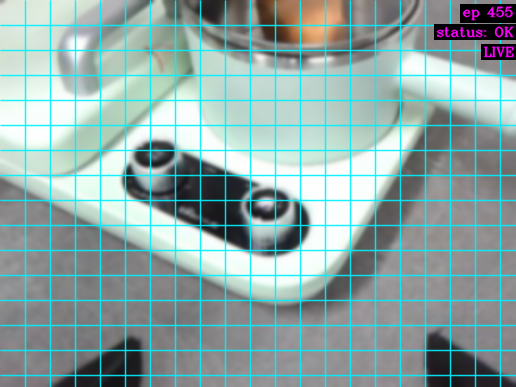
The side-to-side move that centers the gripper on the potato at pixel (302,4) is 1.2 centimeters to the right.
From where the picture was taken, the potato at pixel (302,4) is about 34.4 centimeters away.
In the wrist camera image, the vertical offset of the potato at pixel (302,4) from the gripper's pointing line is 8.0 centimeters up.
